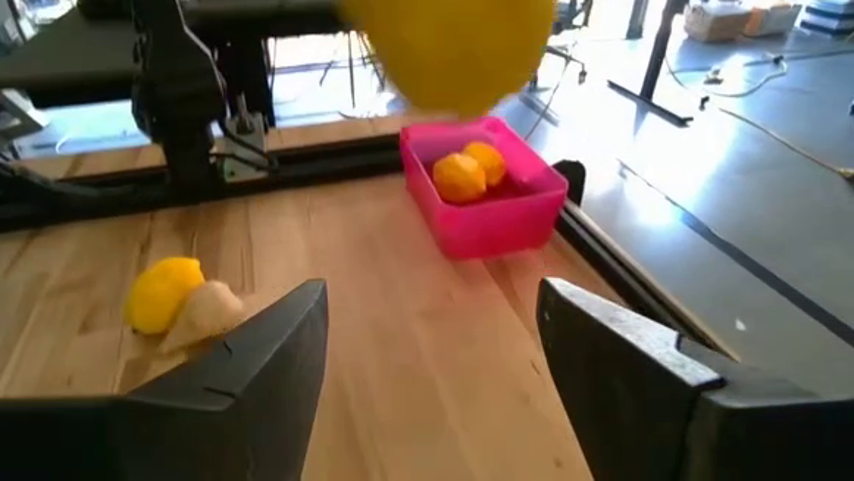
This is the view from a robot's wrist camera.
<question>How far does the yellow lemon at [171, 277] extend at its longest (cm)?</question>
<answer>6.6</answer>
<question>Determine the distance from the yellow lemon at [171, 277] to the pink bin at [503, 224]. (Unit: cm)</question>
<answer>28.5</answer>
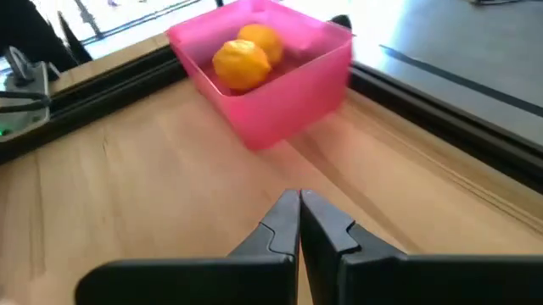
<question>Determine the distance from the pink bin at [268, 113] to the yellow lemon at [242, 66]. (Unit: cm)</question>
<answer>9.1</answer>
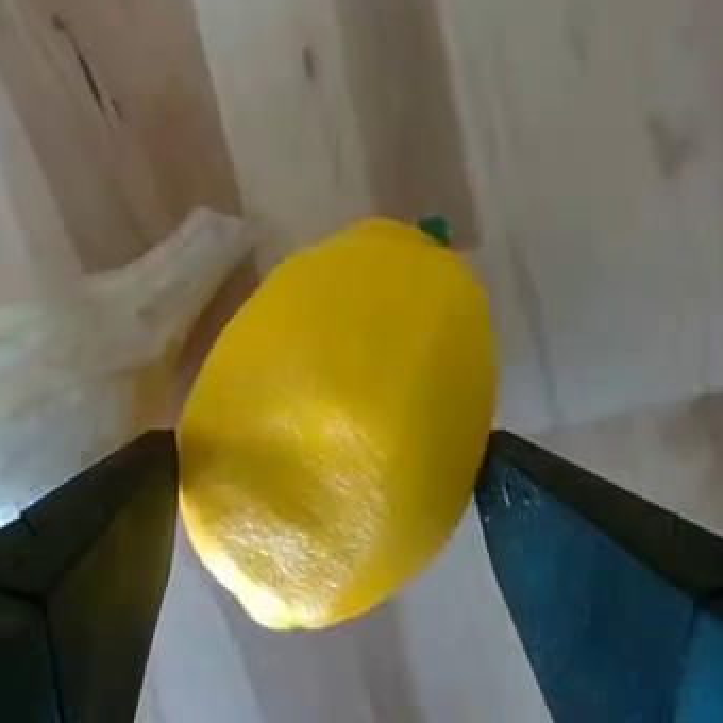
<question>Determine the distance from the lemon at [341, 400] to the garlic bulb at [43, 392]. (Unit: cm)</question>
<answer>4.8</answer>
